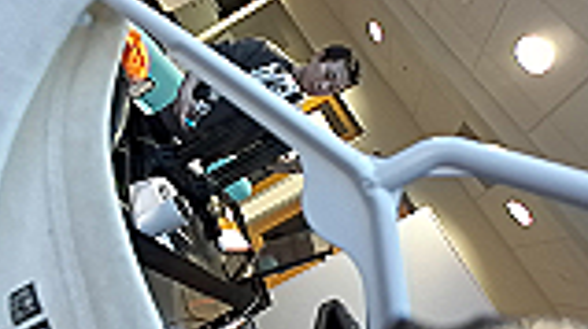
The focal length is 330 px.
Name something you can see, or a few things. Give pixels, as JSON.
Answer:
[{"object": "hanger", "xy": [371, 182]}, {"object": "garment", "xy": [46, 197]}]

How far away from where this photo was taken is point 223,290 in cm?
113.5

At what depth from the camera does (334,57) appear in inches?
57.52

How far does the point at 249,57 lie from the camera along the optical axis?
131.9 cm

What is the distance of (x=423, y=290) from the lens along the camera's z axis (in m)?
2.027

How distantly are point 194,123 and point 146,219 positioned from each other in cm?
50.3

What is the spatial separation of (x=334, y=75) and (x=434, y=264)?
1.379m

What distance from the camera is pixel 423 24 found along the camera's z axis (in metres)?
3.002

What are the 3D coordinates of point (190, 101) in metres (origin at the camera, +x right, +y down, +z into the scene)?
(-0.387, -0.234, 1.238)

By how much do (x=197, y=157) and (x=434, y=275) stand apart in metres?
1.620

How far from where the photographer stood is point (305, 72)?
145.9 cm

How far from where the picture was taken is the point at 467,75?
9.070ft

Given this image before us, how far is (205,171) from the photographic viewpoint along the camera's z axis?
1460 millimetres

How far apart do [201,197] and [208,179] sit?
8.6 centimetres

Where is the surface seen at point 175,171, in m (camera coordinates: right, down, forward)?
(-0.459, 0.029, 1.278)
